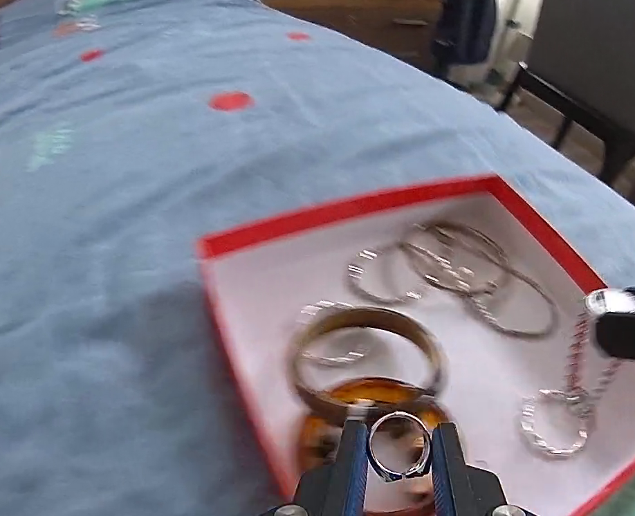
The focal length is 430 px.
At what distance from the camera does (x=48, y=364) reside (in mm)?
196

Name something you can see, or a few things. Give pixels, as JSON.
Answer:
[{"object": "silver ring", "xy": [398, 450]}]

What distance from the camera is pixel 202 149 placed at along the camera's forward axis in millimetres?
354

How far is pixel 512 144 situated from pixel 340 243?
0.257 m

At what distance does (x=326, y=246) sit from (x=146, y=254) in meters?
0.115

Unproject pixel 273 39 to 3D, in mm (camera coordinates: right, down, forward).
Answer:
(-84, -355, 628)

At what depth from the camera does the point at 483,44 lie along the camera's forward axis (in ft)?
4.975

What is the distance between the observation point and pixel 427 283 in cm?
25.1

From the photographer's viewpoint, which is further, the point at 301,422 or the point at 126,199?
the point at 126,199

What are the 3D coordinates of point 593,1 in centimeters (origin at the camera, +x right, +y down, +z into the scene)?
(57.1, -62.3, 69.2)

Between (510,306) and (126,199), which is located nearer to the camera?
(510,306)

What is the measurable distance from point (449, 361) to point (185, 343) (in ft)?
0.460

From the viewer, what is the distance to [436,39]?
1498mm

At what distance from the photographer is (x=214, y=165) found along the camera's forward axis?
333mm

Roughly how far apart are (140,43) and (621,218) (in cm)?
73.9

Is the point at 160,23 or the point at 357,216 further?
the point at 160,23

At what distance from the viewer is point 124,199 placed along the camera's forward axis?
0.300 metres

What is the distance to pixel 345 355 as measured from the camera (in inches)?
8.48
